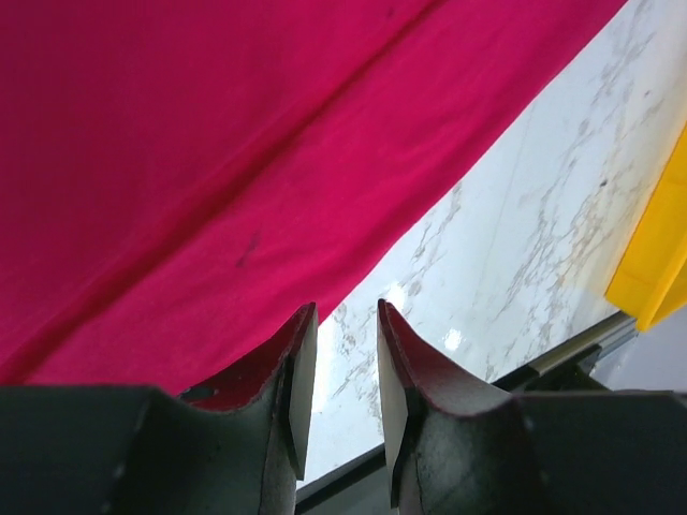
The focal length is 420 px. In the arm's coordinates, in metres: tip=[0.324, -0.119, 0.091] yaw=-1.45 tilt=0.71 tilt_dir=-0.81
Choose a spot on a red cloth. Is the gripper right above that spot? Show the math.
Red cloth: pixel (216, 161)
Going straight down, the gripper lands at: (261, 243)
Error right in the picture ≈ -0.017 m
Error up in the picture ≈ 0.042 m
Picture right, in the arm's axes = (cos(yaw), sin(yaw)) = (cos(-1.45), sin(-1.45)) = (0.121, -0.993)
Picture up, in the arm's axes = (-sin(yaw), cos(yaw)) = (0.993, 0.121)
Move = error right * picture right + error up * picture up = -0.017 * (0.121, -0.993) + 0.042 * (0.993, 0.121) = (0.040, 0.022) m
New position = tip + move = (0.324, -0.119) + (0.040, 0.022) = (0.364, -0.097) m
Length of the move = sqrt(0.040^2 + 0.022^2) = 0.046 m
Lined up (within 0.02 m)? 0.046 >= 0.02, so no
